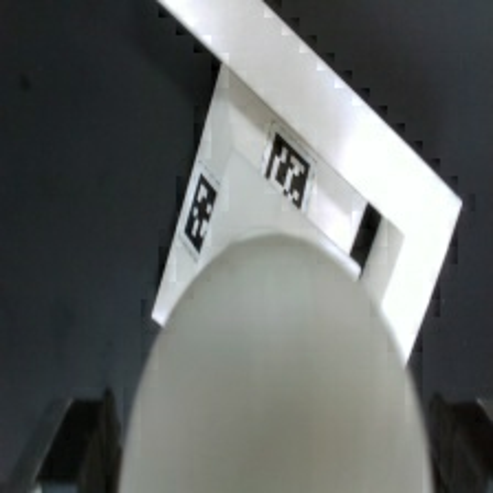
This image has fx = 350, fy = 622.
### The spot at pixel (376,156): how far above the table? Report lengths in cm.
Its height is 3.1 cm.

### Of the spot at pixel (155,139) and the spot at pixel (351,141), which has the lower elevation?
It's the spot at pixel (155,139).

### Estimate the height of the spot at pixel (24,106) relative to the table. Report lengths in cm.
It's 0.0 cm up.

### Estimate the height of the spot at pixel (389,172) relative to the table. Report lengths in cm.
It's 3.1 cm up.

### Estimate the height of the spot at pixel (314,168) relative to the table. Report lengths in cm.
Its height is 1.6 cm.

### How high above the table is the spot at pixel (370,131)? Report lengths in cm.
Its height is 3.1 cm.

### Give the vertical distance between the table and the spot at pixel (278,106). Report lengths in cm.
It's 3.1 cm up.

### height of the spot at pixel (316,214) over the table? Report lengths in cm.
Its height is 1.6 cm.

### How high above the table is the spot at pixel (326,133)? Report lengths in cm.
It's 3.1 cm up.

